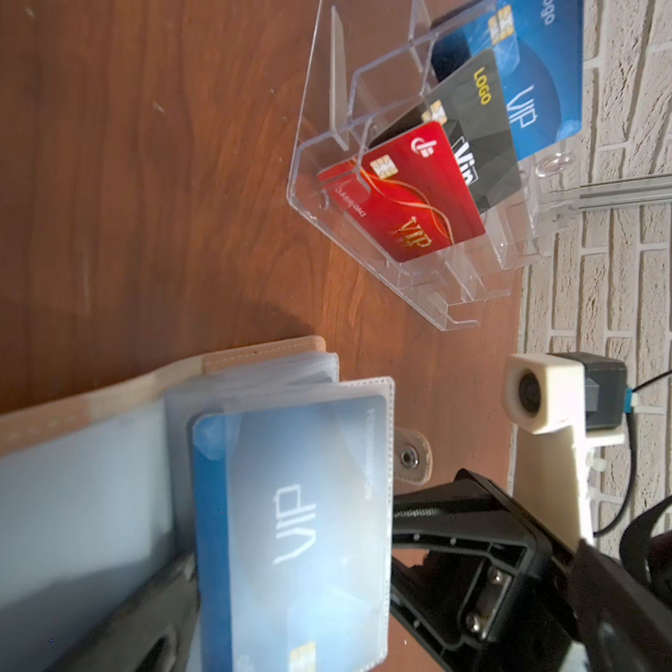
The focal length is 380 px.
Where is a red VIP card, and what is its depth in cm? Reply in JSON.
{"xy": [410, 201], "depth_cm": 18.0}
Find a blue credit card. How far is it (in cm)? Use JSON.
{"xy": [533, 31], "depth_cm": 15.3}
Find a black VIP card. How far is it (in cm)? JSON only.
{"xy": [466, 101], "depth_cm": 15.2}
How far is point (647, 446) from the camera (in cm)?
63.8
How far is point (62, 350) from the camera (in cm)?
8.6
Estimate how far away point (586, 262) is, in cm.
72.5
